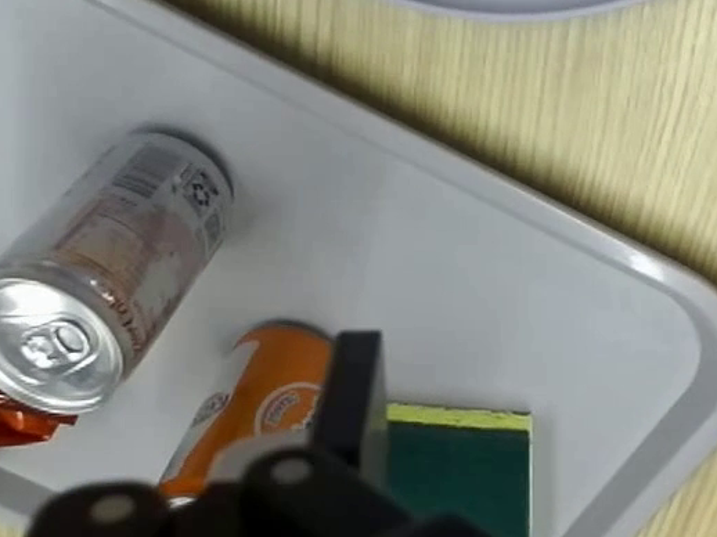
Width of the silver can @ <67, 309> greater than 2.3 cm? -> yes
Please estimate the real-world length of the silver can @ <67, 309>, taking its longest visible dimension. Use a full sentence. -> The true length of the silver can @ <67, 309>, not its pixel size, is 11.0 cm.
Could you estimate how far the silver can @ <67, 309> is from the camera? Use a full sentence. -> The estimated depth of the silver can @ <67, 309> from the camera is 31.4 cm.
